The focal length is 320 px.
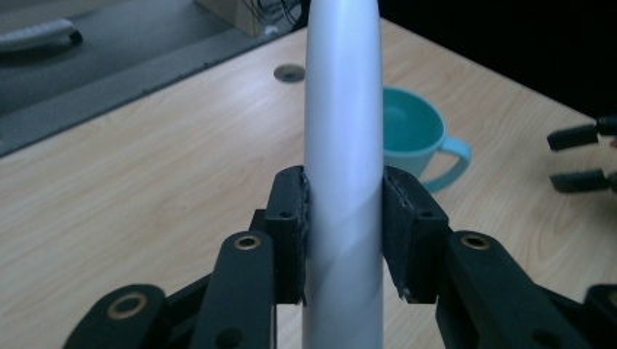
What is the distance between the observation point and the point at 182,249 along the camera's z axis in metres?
0.292

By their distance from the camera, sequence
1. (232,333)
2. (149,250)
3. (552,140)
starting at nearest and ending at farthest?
(232,333), (149,250), (552,140)

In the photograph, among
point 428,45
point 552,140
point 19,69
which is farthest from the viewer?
point 19,69

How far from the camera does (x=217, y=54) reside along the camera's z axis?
1.529m

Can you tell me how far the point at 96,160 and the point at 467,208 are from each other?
0.409 m

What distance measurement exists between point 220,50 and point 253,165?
4.566 feet

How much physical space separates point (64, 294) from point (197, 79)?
30.4 cm

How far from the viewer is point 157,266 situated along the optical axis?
0.280m

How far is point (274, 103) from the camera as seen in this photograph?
1.386 ft

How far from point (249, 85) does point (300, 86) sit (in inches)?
2.83

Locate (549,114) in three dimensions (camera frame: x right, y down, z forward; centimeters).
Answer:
(33.5, -8.5, 43.6)

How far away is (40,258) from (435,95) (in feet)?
1.620

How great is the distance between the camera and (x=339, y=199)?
83mm

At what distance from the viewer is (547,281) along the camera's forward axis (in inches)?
11.30

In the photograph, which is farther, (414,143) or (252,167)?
(252,167)

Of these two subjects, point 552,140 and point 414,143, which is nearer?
point 414,143

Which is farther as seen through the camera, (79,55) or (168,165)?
(79,55)

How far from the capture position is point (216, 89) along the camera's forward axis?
43.6 cm

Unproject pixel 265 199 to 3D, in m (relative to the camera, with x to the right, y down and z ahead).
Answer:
(-0.045, 0.026, 0.329)

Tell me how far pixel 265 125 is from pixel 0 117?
4.574 feet

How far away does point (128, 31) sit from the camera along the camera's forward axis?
63.80 inches

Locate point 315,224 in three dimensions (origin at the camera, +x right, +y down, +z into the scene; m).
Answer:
(0.002, 0.013, 0.085)

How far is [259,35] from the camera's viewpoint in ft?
5.401
